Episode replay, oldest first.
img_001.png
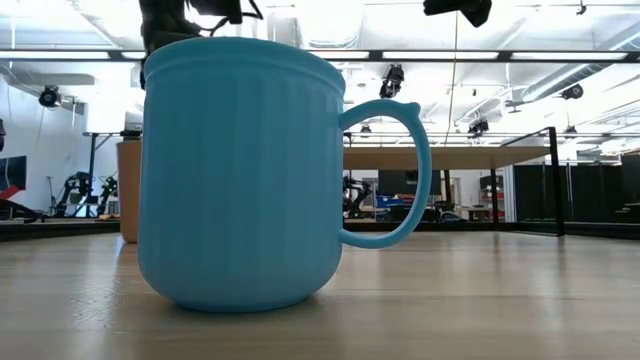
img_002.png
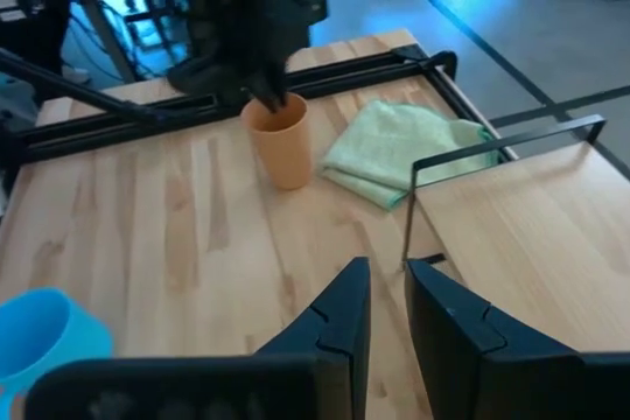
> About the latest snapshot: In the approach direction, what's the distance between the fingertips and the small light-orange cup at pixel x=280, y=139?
38.5 cm
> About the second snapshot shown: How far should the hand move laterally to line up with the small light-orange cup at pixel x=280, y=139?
Left by 11.1 cm
